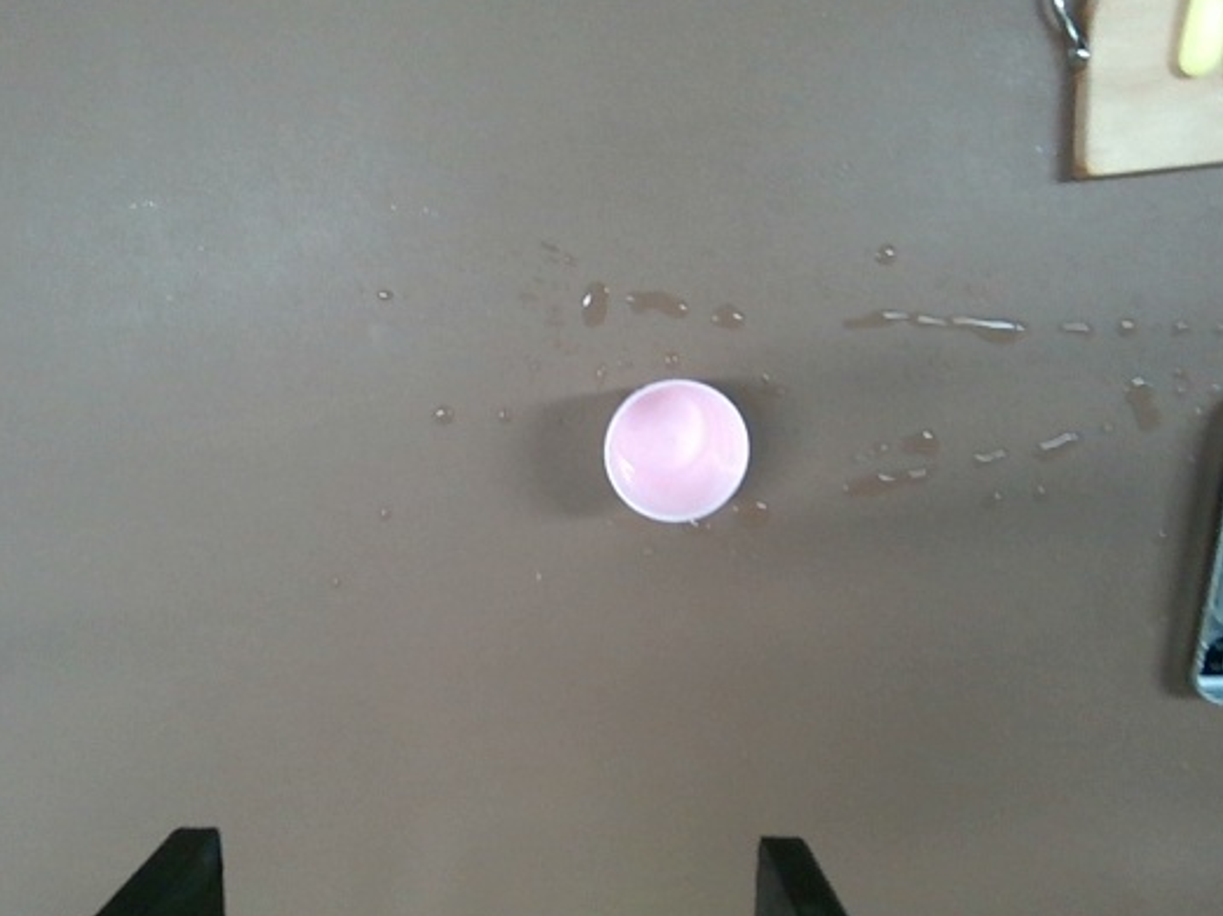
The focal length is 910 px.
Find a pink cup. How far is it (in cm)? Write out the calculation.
Position in the image: (678, 439)
Edges: (605, 450), (748, 450)
Span in pixels = 748 - 605 = 143 px
True span: about 7.7 cm
Distance from the camera = focal length * true span / span in pixels = 910 * 7.7 / 143 = 49.0 cm
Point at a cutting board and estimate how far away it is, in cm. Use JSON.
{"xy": [1146, 118], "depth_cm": 50.6}
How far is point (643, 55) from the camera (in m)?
0.51
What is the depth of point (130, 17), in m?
0.51
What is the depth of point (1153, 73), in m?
0.50
